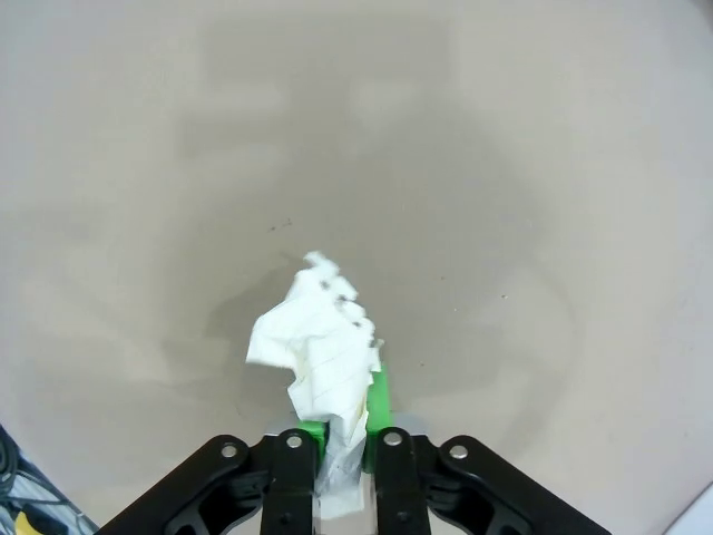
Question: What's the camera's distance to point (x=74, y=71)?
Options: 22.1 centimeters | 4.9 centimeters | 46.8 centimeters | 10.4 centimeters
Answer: 10.4 centimeters

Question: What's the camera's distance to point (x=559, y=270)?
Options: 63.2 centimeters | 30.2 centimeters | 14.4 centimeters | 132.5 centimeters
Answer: 14.4 centimeters

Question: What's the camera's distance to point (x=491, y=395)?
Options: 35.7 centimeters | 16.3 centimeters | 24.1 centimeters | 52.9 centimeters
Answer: 16.3 centimeters

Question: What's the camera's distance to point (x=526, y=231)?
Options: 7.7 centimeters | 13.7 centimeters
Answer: 13.7 centimeters

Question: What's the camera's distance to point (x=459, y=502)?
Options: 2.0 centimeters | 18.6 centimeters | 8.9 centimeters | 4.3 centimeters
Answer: 8.9 centimeters

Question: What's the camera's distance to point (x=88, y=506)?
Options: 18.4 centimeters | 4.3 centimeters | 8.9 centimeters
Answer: 18.4 centimeters

